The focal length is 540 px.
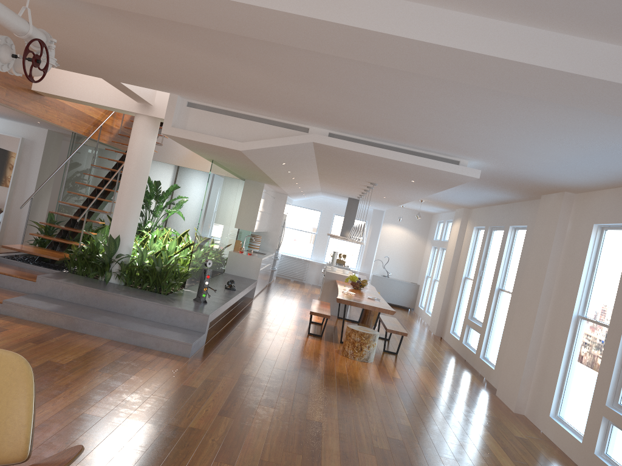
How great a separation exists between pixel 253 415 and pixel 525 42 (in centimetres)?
344

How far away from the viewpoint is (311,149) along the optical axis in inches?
247

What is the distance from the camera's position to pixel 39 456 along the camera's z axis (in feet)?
10.2

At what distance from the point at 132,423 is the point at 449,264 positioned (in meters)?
8.60

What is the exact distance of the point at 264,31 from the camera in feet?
9.63

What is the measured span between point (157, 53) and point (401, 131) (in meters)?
2.27

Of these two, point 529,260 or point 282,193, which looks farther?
point 282,193

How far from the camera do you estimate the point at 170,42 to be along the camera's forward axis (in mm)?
3843

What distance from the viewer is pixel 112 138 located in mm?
9694

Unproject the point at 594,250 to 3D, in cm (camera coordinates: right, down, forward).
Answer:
(304, 19, 577)

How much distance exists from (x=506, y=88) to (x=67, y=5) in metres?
2.82

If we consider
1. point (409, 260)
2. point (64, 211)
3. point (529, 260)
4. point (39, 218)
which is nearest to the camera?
point (529, 260)

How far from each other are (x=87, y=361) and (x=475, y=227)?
7.78 m

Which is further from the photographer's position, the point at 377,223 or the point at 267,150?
the point at 377,223

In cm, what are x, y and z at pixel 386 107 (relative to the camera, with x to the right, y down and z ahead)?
(60, -101, 431)

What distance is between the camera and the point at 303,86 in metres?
4.24

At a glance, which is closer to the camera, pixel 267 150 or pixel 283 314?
pixel 267 150

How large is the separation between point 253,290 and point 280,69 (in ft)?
23.5

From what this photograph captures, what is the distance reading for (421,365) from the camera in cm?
791

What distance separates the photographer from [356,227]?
10695mm

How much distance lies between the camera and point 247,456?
146 inches

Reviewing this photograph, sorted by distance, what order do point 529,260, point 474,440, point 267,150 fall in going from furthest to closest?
point 529,260 → point 267,150 → point 474,440

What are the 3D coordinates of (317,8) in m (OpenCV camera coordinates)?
(0.03, -1.08, 2.59)
